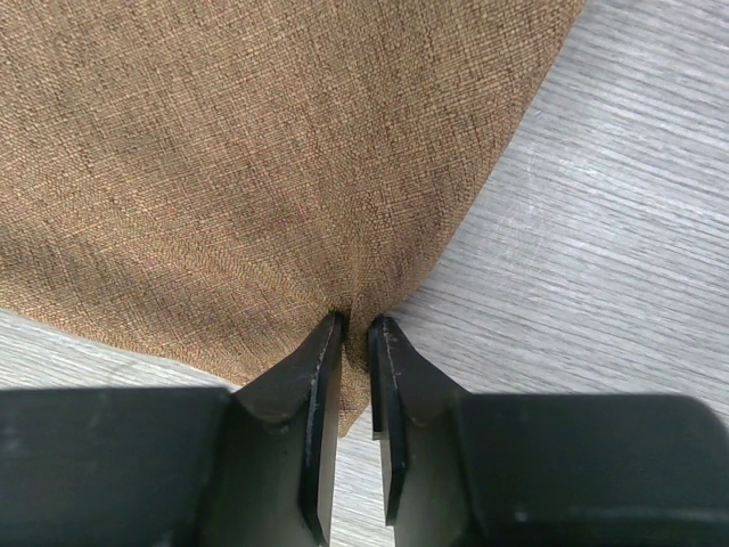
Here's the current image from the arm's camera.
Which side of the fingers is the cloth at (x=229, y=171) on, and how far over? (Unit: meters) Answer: left: 0.037
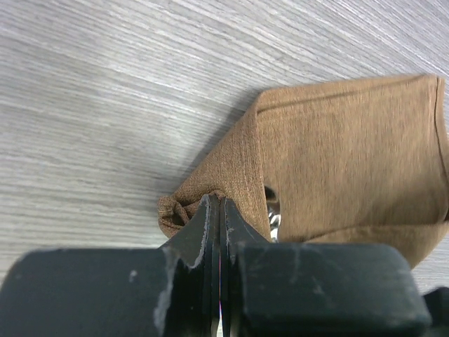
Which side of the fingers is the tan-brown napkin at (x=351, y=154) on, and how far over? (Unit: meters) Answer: right: 0.111
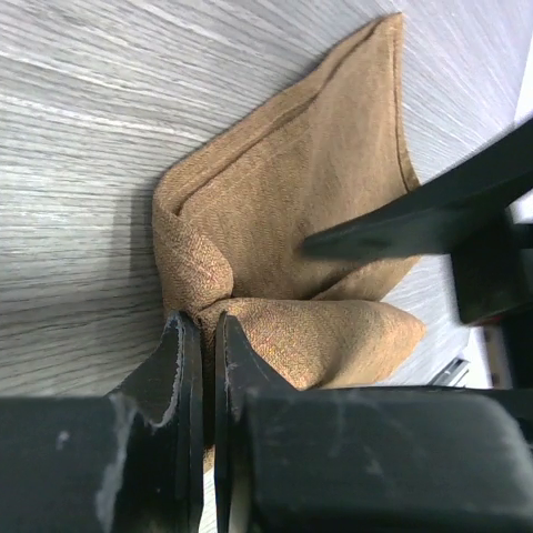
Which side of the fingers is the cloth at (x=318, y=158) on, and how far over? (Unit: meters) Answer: right: 0.054
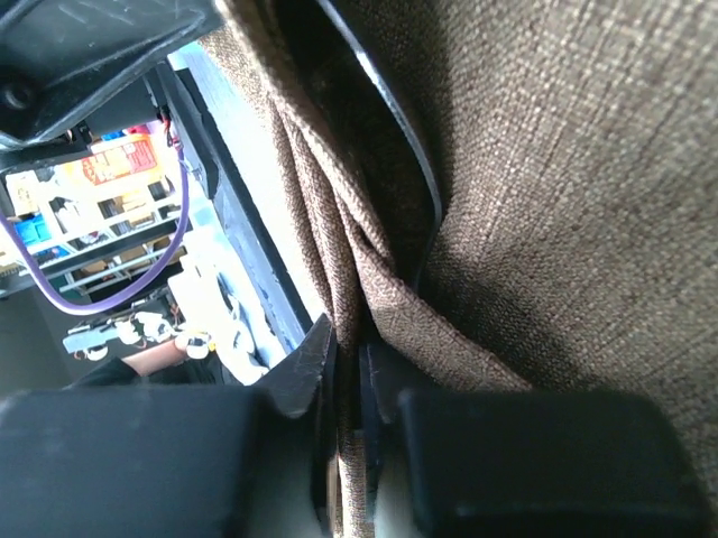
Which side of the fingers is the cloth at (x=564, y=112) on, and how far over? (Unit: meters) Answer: right: 0.028
